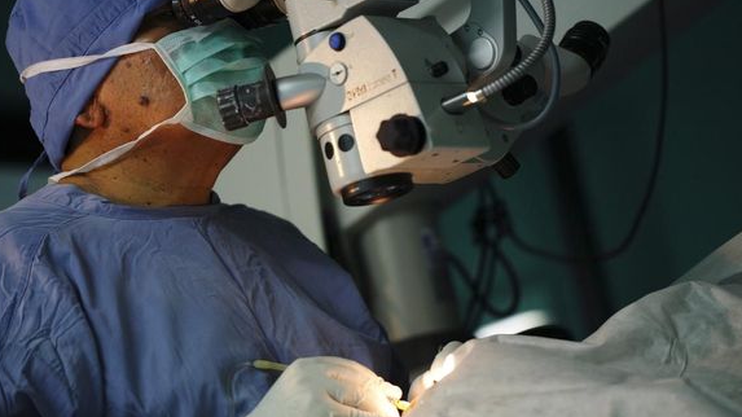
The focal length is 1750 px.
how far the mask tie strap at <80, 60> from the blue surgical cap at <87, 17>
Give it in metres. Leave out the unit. 0.04
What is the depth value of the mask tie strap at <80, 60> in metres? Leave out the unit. 1.60
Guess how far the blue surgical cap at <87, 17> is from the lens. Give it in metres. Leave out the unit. 1.61
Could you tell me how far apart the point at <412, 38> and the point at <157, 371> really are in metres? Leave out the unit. 0.36
